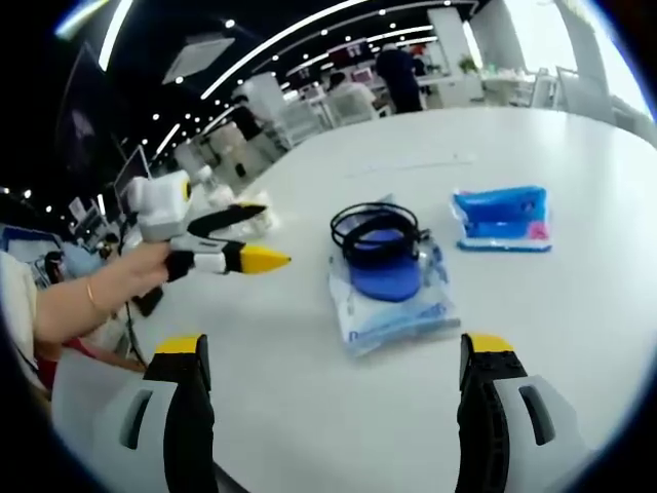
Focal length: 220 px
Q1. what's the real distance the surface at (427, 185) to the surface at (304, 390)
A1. 13.6 inches

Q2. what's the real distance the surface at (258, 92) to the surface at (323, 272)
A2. 201.1 inches

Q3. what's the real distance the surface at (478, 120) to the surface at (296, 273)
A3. 28.4 inches

